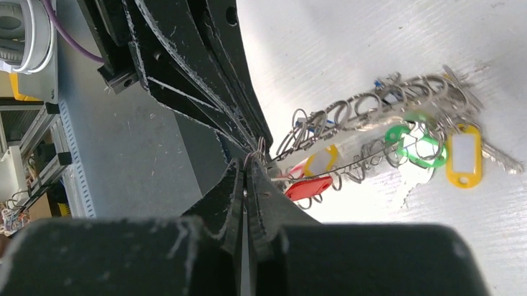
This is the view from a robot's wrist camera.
The real-world length of the yellow tag at (464,143) comes to approximately 4.7 centimeters.
Measured point to point, the silver key at (494,154) and the yellow tag at (464,143) are 1.9 centimeters apart.
